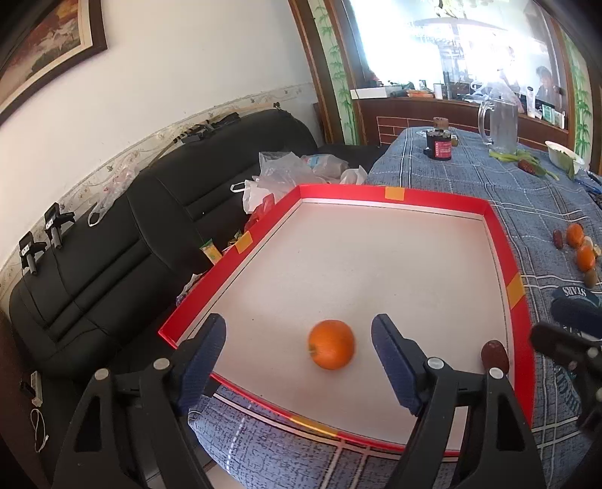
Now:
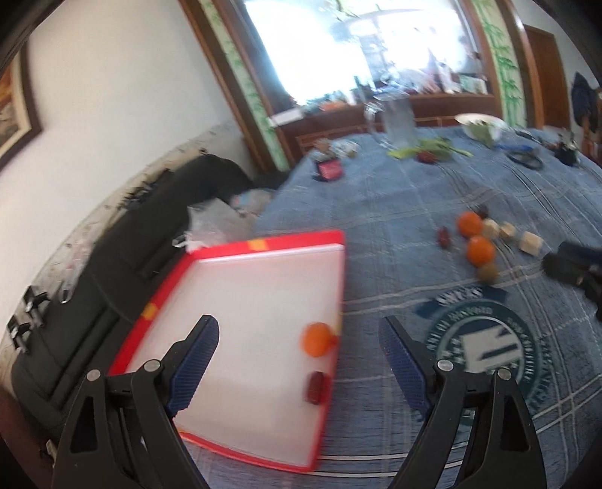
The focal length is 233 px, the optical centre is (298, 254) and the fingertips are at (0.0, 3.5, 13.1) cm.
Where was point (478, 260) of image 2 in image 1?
[584, 266]
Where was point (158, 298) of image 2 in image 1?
[257, 226]
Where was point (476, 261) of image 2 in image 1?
[583, 266]
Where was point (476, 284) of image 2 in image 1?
[582, 285]
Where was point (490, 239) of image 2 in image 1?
[592, 252]
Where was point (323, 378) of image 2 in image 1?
[503, 346]
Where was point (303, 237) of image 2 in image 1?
[445, 198]
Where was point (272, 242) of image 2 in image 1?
[410, 195]
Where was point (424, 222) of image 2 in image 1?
[538, 221]
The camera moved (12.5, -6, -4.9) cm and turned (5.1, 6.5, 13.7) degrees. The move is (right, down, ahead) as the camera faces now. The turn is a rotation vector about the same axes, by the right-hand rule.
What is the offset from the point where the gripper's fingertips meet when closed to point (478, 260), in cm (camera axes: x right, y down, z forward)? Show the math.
Same point in image 1: (584, 266)
Lens distortion: too large to triangulate
Depth: about 18.2 cm
Right of the camera: about 18.0 cm
Down from the camera: about 0.6 cm
From the fingertips = (right, down, depth) - fingertips = (18.0, 0.6, 18.2) - (0.0, 3.5, 13.1) = (18.0, -2.9, 5.1) cm
Would closing now pinch that exact spot? no
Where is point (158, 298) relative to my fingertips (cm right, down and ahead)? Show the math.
Same point in image 1: (257, 226)
Lens distortion: too large to triangulate
Depth: about 28.8 cm
Right of the camera: about -20.3 cm
Down from the camera: about 6.3 cm
From the fingertips = (right, down, depth) - fingertips = (-20.3, 6.3, 28.8) - (0.0, 3.5, 13.1) = (-20.3, 2.8, 15.7) cm
Would closing now pinch that exact spot? no
